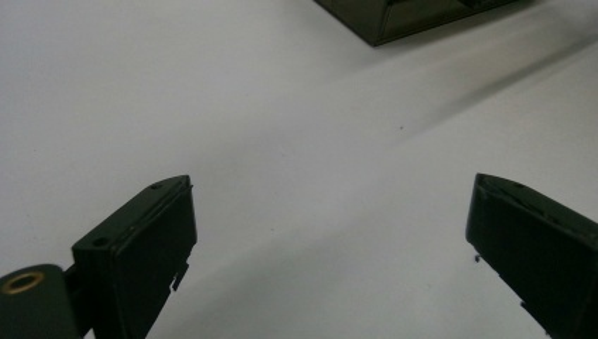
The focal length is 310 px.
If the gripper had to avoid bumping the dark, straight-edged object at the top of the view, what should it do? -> Stay clear of the top edge
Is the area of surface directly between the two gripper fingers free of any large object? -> Yes, only the pale surface with a few tiny specks is there.
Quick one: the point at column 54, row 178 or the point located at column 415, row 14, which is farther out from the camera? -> point located at column 415, row 14
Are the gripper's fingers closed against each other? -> No, they're apart
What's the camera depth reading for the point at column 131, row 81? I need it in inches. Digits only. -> 7.7
